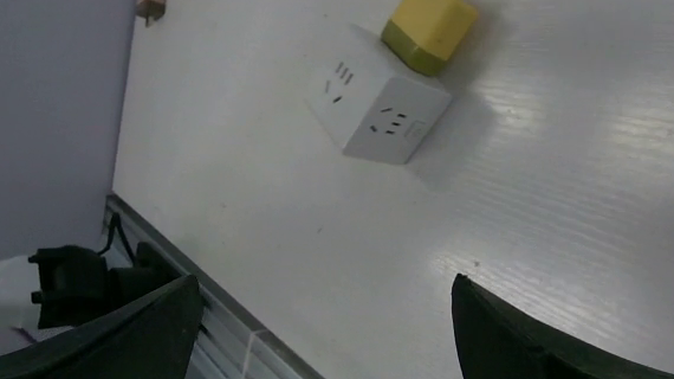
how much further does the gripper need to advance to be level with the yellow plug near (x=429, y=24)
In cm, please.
18 cm

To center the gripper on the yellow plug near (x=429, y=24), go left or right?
right

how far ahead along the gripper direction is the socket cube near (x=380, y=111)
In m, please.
0.14 m

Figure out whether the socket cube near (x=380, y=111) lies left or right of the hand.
right

